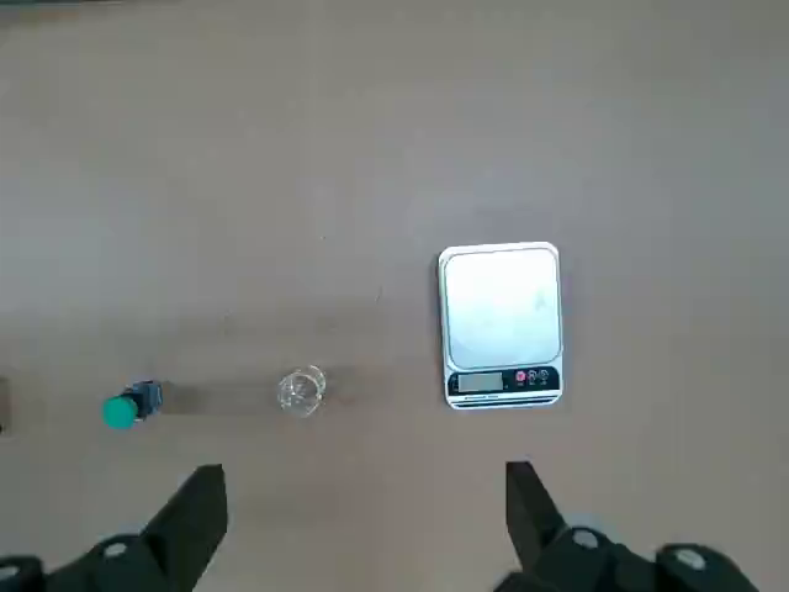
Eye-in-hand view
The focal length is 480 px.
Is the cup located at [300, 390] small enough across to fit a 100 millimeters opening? yes
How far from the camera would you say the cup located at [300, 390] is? Relative to the camera, the cup located at [300, 390] sits at a depth of 61.2 centimeters.
